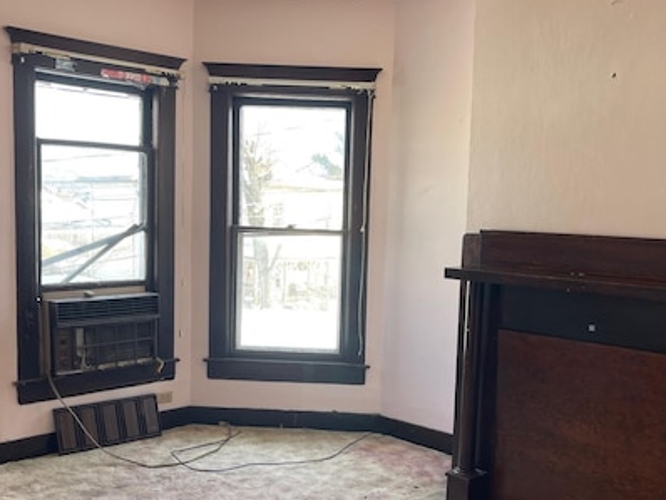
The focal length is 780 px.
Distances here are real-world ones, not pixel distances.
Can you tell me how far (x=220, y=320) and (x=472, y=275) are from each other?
183 centimetres

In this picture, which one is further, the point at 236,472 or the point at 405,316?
the point at 405,316

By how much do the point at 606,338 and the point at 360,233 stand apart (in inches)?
71.2

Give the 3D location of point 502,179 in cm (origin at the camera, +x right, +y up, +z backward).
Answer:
(77, 32, -355)

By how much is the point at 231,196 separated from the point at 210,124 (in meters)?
0.44

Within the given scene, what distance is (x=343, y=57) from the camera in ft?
14.9

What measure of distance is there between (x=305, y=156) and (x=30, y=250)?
163cm

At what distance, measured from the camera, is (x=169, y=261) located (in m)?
4.56

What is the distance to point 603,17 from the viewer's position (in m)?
3.24

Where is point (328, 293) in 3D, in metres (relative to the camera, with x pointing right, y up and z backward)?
(-0.03, -0.26, -4.68)

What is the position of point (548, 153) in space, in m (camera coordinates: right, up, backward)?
(0.93, 0.42, -3.40)

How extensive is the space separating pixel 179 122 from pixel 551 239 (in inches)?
91.2

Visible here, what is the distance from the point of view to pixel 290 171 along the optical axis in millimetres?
4653

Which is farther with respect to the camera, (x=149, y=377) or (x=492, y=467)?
(x=149, y=377)

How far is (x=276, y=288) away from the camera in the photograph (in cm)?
469

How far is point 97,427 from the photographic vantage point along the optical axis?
421cm

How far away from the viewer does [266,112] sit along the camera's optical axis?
4.63 metres

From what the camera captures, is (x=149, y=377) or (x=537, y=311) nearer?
(x=537, y=311)

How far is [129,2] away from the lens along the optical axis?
4341 millimetres

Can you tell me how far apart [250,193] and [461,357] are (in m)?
1.76

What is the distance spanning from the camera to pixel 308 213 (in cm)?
465
